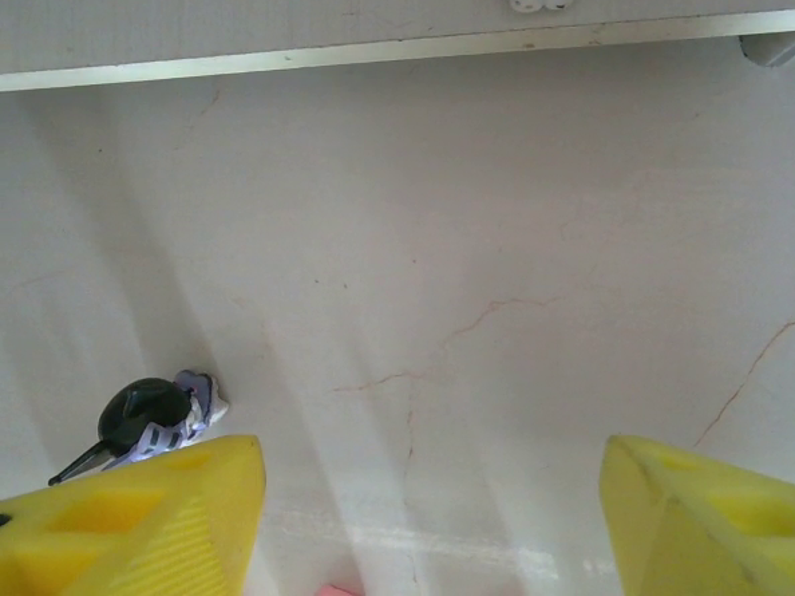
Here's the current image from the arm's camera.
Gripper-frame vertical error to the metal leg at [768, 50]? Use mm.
up: 59 mm
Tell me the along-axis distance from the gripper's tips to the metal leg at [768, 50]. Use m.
0.156 m
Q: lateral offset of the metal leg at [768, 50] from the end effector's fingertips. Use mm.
right: 133 mm
